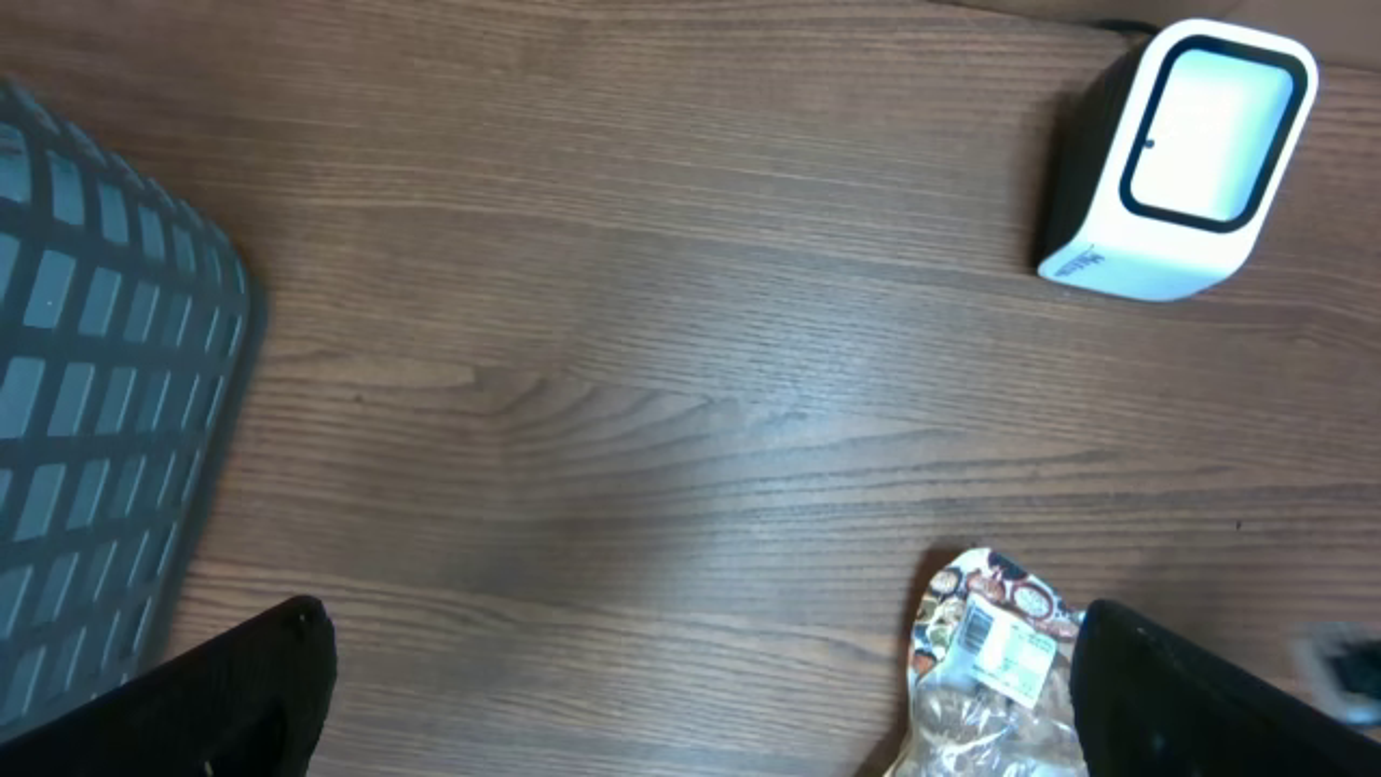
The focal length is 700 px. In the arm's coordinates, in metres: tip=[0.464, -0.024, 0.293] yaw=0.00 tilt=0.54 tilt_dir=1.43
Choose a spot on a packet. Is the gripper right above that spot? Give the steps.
Packet: pixel (995, 629)
Going straight down, the gripper lands at: (649, 493)
Gap right in the picture ≈ 0.191 m
Gap up in the picture ≈ -0.072 m
Picture right, in the arm's axes = (cos(yaw), sin(yaw)) = (cos(0.00), sin(0.00)) = (1.000, 0.000)
Picture up, in the arm's axes = (-sin(yaw), cos(yaw)) = (0.000, 1.000)
Move = gap right × picture right + gap up × picture up = 0.191 × (1.000, 0.000) + (-0.072) × (0.000, 1.000) = (0.191, -0.072) m
New position = tip + move = (0.464, -0.024) + (0.191, -0.072) = (0.655, -0.096) m
Length of the move = √(0.191² + (-0.072)²) = 0.204 m
Lined up (within 0.02 m)? 0.204 ≥ 0.02, so no
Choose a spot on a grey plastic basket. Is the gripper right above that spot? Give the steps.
Grey plastic basket: pixel (132, 311)
Going straight down, the gripper lands at: (649, 493)
Gap right in the picture ≈ -0.204 m
Gap up in the picture ≈ 0.077 m
Picture right, in the arm's axes = (cos(yaw), sin(yaw)) = (cos(0.00), sin(0.00)) = (1.000, 0.000)
Picture up, in the arm's axes = (-sin(yaw), cos(yaw)) = (0.000, 1.000)
Move = gap right × picture right + gap up × picture up = -0.204 × (1.000, 0.000) + 0.077 × (0.000, 1.000) = (-0.204, 0.077) m
New position = tip + move = (0.464, -0.024) + (-0.204, 0.077) = (0.260, 0.053) m
Length of the move = √((-0.204)² + 0.077²) = 0.218 m
Lined up (within 0.02 m)? 0.218 ≥ 0.02, so no
